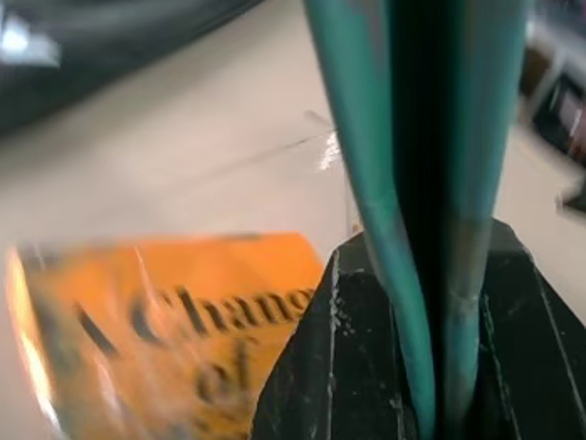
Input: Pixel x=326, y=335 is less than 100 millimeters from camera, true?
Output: Yep
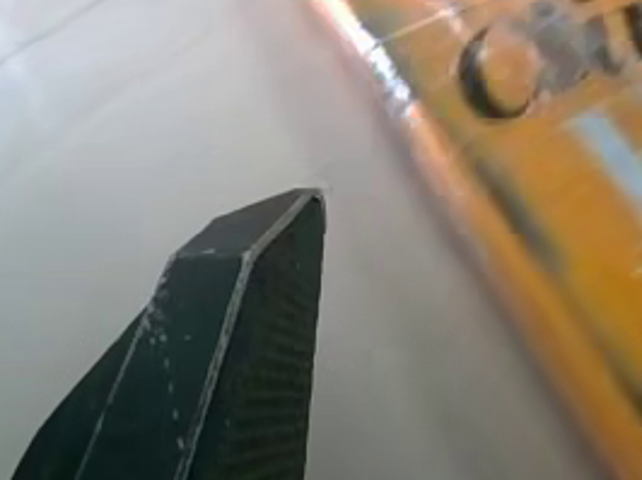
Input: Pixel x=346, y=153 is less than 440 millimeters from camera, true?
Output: Yep
